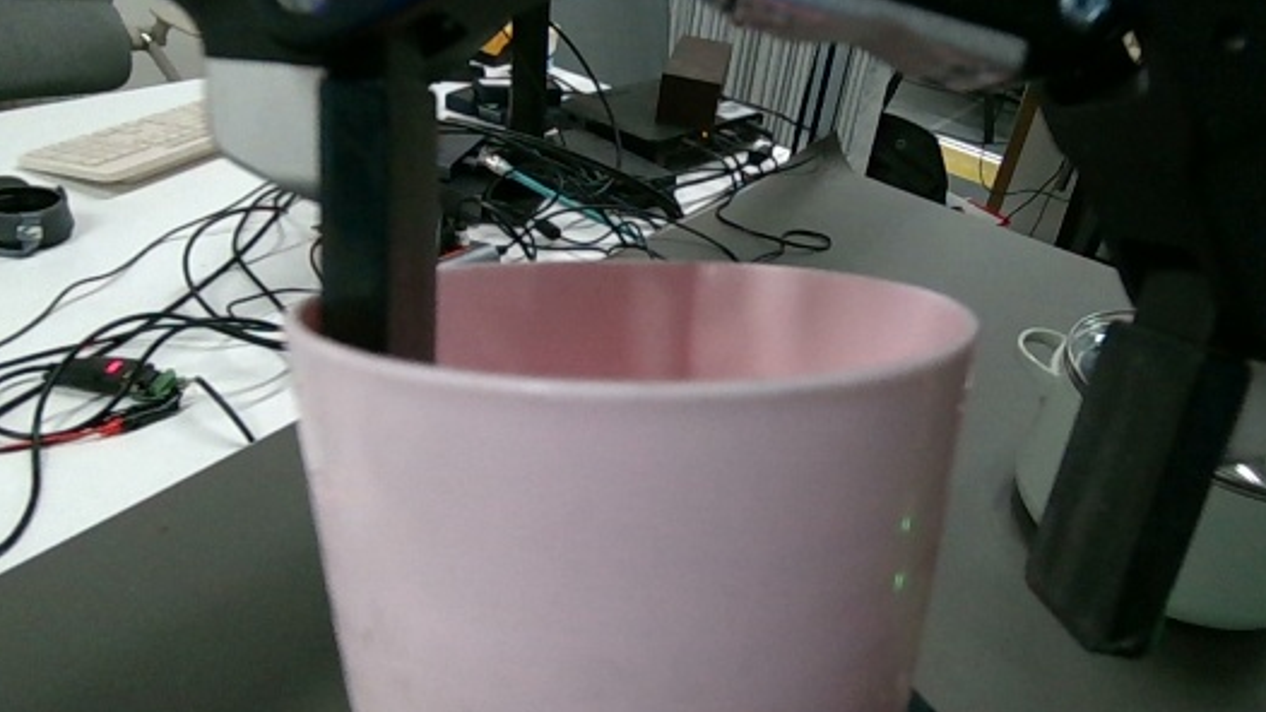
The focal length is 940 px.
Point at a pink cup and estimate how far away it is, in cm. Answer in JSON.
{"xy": [631, 578], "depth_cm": 7.7}
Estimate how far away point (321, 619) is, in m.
0.554
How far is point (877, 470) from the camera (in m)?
0.083
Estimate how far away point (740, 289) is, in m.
0.131
